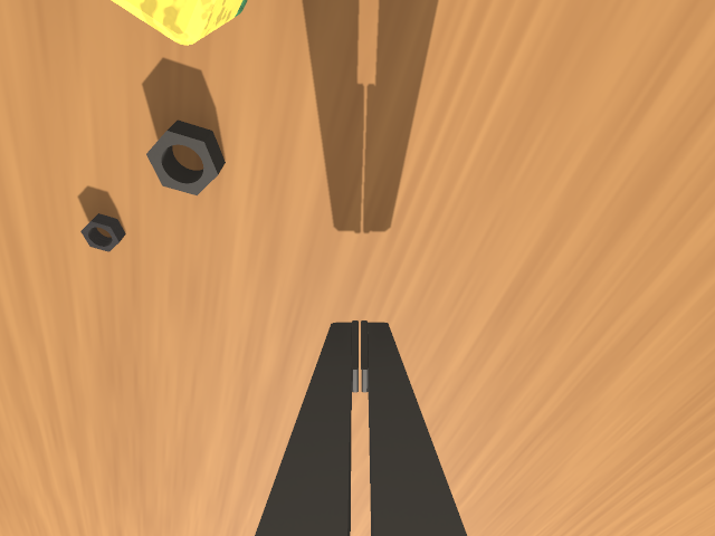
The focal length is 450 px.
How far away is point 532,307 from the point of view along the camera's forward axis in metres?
0.158

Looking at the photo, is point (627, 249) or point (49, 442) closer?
point (627, 249)

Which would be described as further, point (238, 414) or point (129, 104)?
point (238, 414)

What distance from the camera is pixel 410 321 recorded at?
0.530ft

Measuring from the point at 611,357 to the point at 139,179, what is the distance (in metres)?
0.177

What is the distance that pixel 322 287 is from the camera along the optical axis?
0.153 meters

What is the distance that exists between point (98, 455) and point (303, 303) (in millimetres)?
143

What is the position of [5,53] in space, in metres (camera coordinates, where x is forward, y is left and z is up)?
(0.109, 0.086, 0.053)

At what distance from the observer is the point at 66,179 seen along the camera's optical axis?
12.9cm

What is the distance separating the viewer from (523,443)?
207 millimetres

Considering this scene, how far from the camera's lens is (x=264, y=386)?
0.604 ft

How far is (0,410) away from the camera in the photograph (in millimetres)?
194

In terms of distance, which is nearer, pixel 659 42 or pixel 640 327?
pixel 659 42

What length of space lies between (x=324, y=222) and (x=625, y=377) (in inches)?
5.42

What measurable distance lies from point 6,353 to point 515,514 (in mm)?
257

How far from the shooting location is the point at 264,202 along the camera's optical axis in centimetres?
13.3

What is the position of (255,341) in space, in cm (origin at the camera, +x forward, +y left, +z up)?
(16.8, 3.8, -2.7)
